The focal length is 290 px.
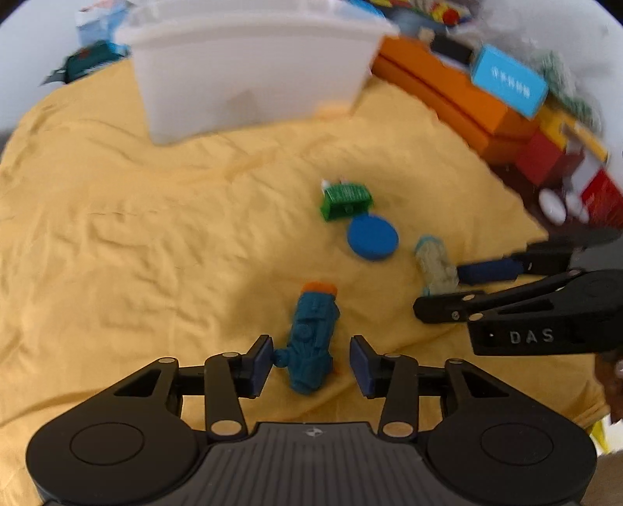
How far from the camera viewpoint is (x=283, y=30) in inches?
7.30

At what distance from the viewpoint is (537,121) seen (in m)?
0.30

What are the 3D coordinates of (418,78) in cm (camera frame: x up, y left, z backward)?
(32.4, -17.5, -37.1)

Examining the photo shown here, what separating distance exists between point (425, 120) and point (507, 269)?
261 mm

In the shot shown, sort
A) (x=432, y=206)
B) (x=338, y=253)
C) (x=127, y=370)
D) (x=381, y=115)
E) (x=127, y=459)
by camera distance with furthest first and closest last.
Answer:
(x=381, y=115), (x=432, y=206), (x=338, y=253), (x=127, y=370), (x=127, y=459)

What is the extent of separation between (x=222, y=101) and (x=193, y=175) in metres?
0.09

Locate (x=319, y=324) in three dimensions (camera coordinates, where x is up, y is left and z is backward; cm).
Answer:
(-2.7, -0.4, -16.0)

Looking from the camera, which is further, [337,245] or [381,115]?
[381,115]

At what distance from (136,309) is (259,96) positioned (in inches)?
9.12

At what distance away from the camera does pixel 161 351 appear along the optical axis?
0.15 meters

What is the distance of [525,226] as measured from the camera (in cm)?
26.0

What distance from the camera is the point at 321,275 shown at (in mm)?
201

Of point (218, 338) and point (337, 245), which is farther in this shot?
point (337, 245)

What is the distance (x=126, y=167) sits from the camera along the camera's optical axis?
22.5cm

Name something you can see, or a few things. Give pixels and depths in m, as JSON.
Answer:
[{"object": "teal toy", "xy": [312, 342], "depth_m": 0.154}]

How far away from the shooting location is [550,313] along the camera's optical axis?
0.09 meters

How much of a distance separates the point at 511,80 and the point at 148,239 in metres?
0.44

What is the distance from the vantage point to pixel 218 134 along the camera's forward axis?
268 mm
